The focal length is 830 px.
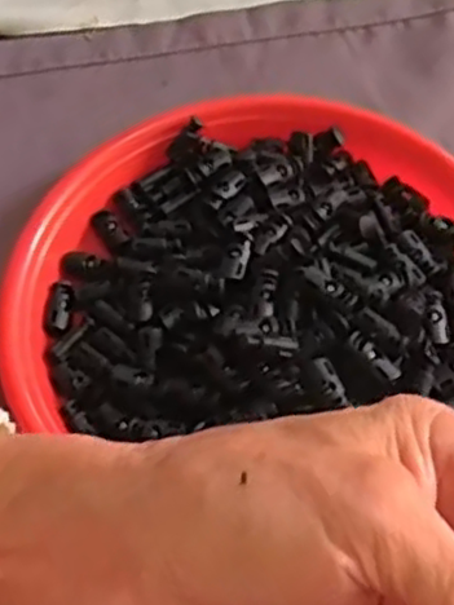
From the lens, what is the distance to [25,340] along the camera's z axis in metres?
0.407

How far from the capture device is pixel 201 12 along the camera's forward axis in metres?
0.543

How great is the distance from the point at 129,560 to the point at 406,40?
1.385 feet

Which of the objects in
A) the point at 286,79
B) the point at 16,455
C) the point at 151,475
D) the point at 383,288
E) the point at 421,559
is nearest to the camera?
the point at 421,559

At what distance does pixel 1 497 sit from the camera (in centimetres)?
21.4

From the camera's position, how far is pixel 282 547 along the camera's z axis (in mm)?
175

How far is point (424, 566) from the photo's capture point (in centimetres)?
16.8

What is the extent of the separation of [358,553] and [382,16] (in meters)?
0.438

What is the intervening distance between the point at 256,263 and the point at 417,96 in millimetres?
171

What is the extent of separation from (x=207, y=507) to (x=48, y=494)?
1.91 inches

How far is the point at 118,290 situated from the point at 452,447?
25.6cm

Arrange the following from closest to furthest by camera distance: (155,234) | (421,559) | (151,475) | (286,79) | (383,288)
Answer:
(421,559)
(151,475)
(383,288)
(155,234)
(286,79)

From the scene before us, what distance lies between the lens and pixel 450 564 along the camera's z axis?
16.9 cm

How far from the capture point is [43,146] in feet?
1.616

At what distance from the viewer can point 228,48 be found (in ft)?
1.719

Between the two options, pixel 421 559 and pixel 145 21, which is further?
pixel 145 21

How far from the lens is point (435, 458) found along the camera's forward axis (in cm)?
19.5

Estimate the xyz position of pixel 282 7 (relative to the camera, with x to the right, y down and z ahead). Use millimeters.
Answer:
(36, -193, 532)

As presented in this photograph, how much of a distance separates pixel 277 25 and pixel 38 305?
0.246 m

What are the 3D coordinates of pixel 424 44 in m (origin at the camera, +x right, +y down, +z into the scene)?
(0.126, -0.164, 0.516)

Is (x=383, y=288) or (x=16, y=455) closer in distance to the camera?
(x=16, y=455)

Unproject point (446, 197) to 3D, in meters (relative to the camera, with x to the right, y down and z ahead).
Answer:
(0.120, -0.058, 0.448)
